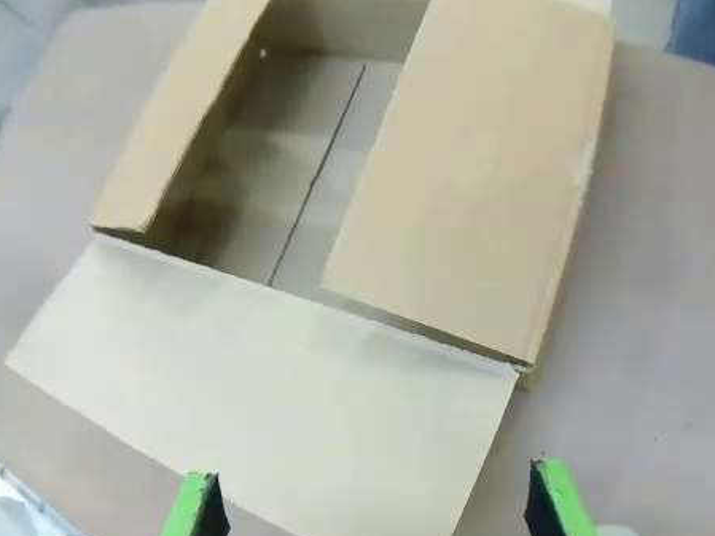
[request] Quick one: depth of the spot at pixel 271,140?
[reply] 52.8 cm
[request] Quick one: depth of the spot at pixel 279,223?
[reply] 49.5 cm
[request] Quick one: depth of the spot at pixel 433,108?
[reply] 33.3 cm
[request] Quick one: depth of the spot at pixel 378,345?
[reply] 32.8 cm
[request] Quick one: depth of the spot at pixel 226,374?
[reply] 33.7 cm
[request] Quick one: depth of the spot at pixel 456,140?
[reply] 32.7 cm
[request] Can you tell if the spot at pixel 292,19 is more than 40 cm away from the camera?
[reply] Yes
